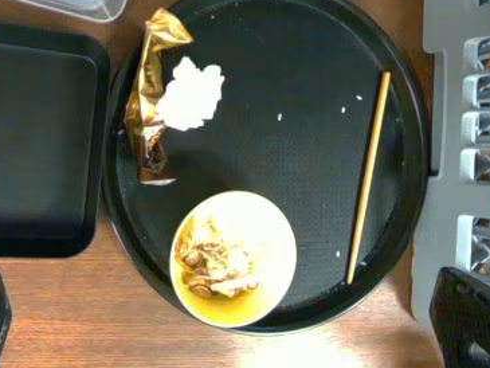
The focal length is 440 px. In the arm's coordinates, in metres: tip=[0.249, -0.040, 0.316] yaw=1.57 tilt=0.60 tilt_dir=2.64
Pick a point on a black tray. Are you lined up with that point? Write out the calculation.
Black tray: at (301, 50)
Where the gripper would land, going straight down: (113, 196)
Gap right in the picture ≈ 0.195 m
Gap up in the picture ≈ 0.155 m
Picture right, in the arm's axes = (cos(yaw), sin(yaw)) = (cos(1.57), sin(1.57)) = (0.001, 1.000)
Picture up, in the arm's axes = (-sin(yaw), cos(yaw)) = (-1.000, 0.001)
Move = gap right · picture right + gap up · picture up = 0.195 · (0.001, 1.000) + 0.155 · (-1.000, 0.001) = (-0.155, 0.195) m
Target = tip + move = (0.249, -0.040) + (-0.155, 0.195) = (0.094, 0.155) m
Distance to move = √((-0.155)² + 0.195²) = 0.249 m
Lined up (within 0.02 m)? 0.249 ≥ 0.02, so no
